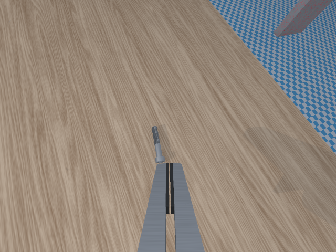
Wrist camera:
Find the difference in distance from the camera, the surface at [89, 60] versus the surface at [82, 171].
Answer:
0.070 m
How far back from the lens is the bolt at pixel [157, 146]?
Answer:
0.207 m
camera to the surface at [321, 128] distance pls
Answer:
1.409 m
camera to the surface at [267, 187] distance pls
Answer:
0.221 m
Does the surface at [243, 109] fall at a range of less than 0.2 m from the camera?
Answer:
no
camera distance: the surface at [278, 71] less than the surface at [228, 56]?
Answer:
no
